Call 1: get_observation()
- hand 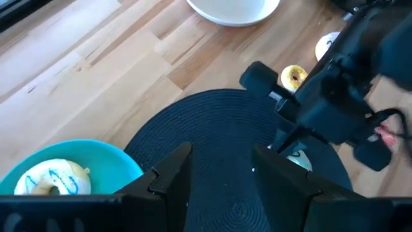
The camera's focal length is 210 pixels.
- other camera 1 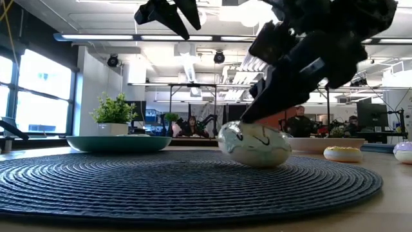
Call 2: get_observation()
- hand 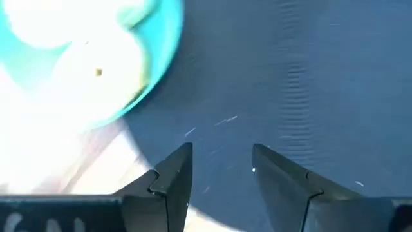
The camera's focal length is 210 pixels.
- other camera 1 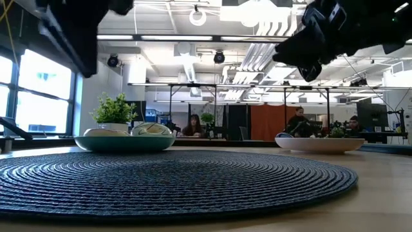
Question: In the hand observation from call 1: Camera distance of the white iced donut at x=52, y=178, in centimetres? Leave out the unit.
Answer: 26

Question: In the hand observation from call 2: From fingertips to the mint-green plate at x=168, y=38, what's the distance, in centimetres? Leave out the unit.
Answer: 15

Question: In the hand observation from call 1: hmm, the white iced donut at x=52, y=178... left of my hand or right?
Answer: left

